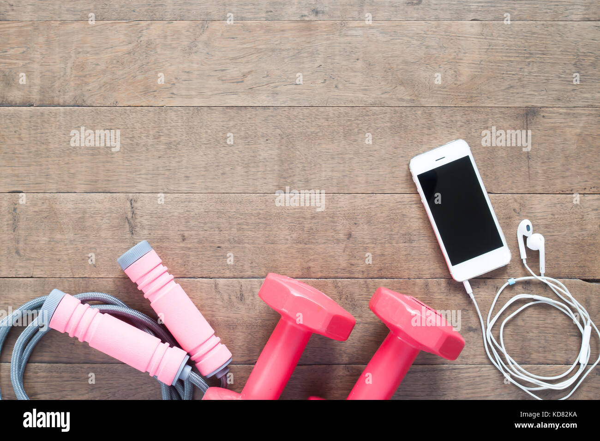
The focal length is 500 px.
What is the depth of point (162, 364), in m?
0.423
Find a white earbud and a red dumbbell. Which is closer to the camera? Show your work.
White earbud: at (537, 247), depth: about 46.9 cm
Red dumbbell: at (288, 335), depth: about 41.5 cm
Depths: 41.5 < 46.9
Answer: red dumbbell
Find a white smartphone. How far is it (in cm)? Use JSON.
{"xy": [460, 210], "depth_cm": 46.7}
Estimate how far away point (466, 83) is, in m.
0.482
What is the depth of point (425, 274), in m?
0.473
